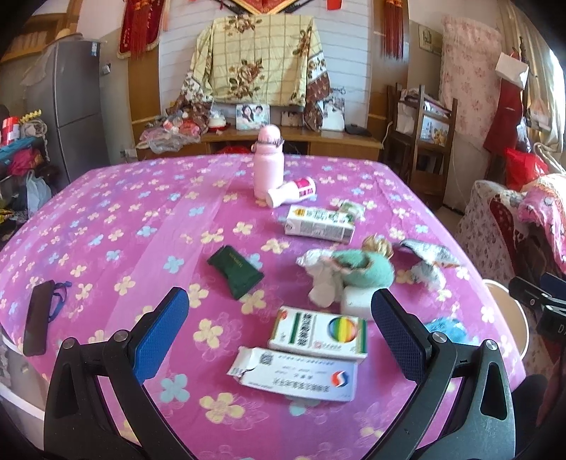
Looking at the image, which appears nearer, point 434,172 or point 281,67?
point 281,67

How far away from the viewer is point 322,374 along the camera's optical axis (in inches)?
7.03

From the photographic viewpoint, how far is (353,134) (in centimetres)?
150.7

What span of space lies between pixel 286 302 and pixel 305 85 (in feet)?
4.78

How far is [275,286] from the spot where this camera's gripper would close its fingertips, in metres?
0.17

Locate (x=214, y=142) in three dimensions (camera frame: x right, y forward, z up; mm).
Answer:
(-467, 1417, 638)

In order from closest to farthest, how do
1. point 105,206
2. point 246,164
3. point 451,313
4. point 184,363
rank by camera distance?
point 184,363 → point 451,313 → point 105,206 → point 246,164

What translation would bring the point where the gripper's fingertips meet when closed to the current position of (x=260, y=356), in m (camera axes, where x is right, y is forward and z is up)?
(-0.020, 0.064, -0.092)

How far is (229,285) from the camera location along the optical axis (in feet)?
0.91

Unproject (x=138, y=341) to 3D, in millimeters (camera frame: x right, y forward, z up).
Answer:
(-54, 62, -41)

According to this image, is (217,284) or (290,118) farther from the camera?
(290,118)

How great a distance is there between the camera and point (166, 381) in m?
0.17

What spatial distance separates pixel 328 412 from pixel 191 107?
171.6cm

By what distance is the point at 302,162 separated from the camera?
0.73m

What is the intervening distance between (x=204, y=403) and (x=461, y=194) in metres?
1.93

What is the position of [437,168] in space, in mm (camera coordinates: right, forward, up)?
(1212, 1318, 483)

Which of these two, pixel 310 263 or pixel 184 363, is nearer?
pixel 184 363

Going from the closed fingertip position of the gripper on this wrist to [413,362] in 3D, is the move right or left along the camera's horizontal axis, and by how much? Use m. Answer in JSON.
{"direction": "right", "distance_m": 0.052}

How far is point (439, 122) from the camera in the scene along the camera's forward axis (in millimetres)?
1102

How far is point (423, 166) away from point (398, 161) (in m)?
0.23

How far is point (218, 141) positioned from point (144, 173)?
0.89 m

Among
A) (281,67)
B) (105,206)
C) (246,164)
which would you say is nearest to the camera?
(105,206)

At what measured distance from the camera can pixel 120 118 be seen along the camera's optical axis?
1.44m

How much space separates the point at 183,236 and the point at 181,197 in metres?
0.18

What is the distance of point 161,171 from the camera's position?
681mm

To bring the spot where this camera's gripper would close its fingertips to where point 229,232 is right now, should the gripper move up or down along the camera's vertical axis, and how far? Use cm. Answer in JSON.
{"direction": "up", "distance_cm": 3.3}

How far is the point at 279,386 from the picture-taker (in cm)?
16.9
